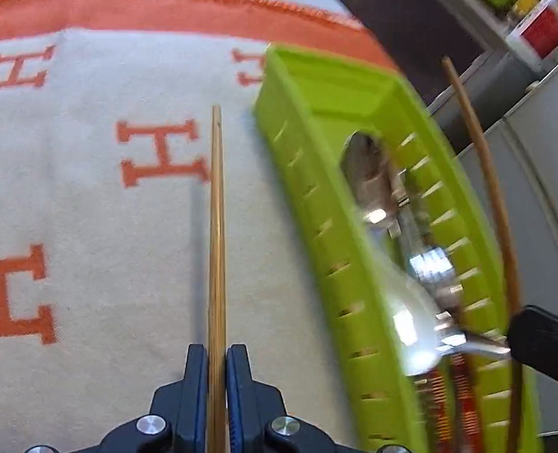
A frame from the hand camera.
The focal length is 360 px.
how far away is the spot at 138,65 from the camera in this shot
Report lengths in millimetres. Answer in JSON.
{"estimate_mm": 203}
Would you say the spot at 238,379 or the spot at 308,255 is farther from the camera? Answer in JSON.
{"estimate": "spot at 308,255"}
The spot at 230,211 and the spot at 46,372: which of them is farther from the lens? Answer in JSON.
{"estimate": "spot at 230,211"}
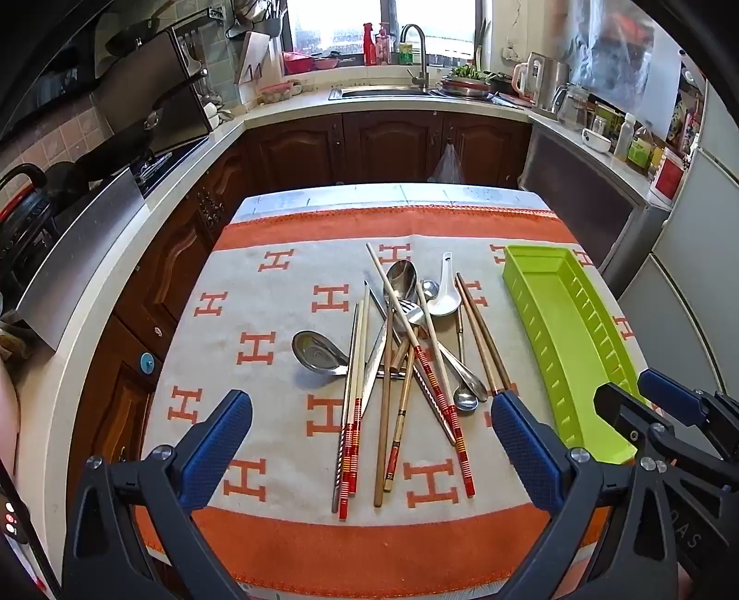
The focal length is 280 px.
how far away is the spot at 342,193 from the camera in this shot
Report lengths in millimetres. Answer in JSON.
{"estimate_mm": 523}
Would you say the spot at 225,417 or the spot at 424,326 is farther from the camera? Answer in JSON.
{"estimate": "spot at 424,326"}
The spot at 184,183 and the spot at 372,516: which of them is farther from the lens? Answer in JSON.
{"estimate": "spot at 184,183"}
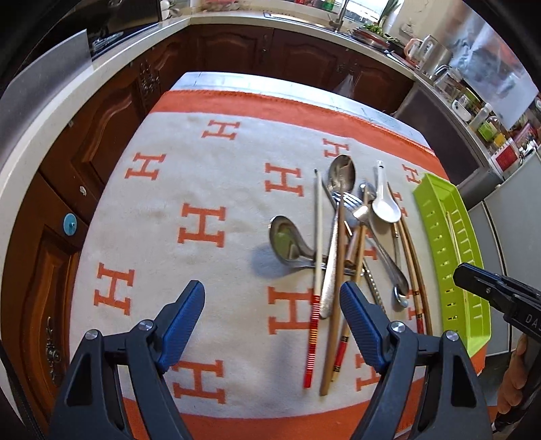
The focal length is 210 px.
how far away is the spot at 284,397 from the camera in this shot
Report lengths in millimetres. Answer in JSON.
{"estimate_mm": 142}
Would you say the spot at 318,148 or the spot at 368,88 is farther from the camera? Answer in JSON.
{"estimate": "spot at 368,88"}
The spot at 194,75 and the spot at 405,196: which of them is farther from the lens? Answer in JSON.
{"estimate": "spot at 194,75"}
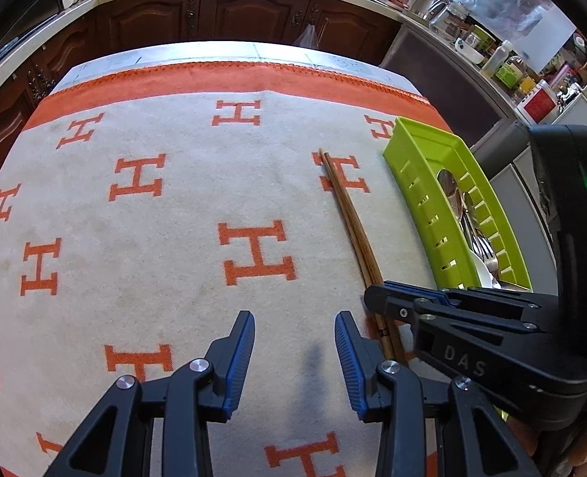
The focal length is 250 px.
how far away is the spot at 101,288 from the camera in this shot
Report lengths in millimetres. Answer in JSON.
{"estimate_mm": 127}
Would you say the spot at 163,409 or the spot at 451,159 is farther from the camera? Answer in JSON.
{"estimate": "spot at 451,159"}
The spot at 120,241 and the spot at 349,70: which of them is farther from the lens? Answer in JSON.
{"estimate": "spot at 349,70"}
